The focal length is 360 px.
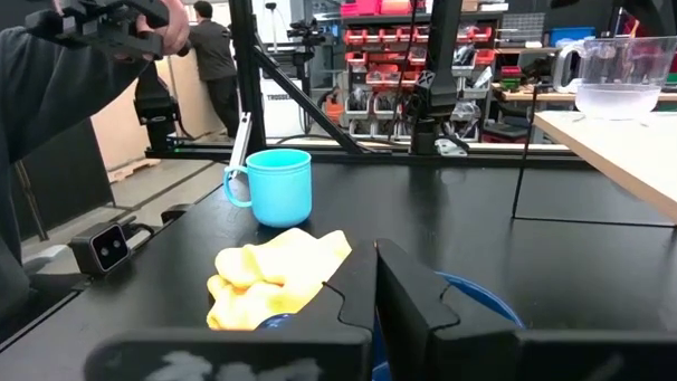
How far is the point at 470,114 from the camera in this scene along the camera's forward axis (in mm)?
2468

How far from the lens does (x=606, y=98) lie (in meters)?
0.362

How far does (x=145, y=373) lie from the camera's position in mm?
36

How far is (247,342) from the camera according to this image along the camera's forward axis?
0.035 m

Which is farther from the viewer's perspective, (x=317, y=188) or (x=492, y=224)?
(x=317, y=188)

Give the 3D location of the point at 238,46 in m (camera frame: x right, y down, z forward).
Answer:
(-0.204, -0.294, 0.738)

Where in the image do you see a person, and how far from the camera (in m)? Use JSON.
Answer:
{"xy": [46, 134], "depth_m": 0.482}

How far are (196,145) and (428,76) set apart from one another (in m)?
0.592

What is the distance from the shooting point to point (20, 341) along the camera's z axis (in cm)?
32.4

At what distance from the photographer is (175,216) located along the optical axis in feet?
1.890

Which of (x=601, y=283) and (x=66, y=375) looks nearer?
(x=66, y=375)

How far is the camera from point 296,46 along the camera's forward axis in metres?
3.402

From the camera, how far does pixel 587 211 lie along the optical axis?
1.727ft

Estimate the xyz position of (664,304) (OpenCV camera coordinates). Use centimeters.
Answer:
(30.8, 10.8, 33.9)

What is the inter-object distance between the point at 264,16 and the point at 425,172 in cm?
339.5

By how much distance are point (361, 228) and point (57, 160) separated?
9.189 feet

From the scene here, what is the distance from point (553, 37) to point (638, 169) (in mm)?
4264

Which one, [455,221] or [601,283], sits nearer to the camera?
[601,283]
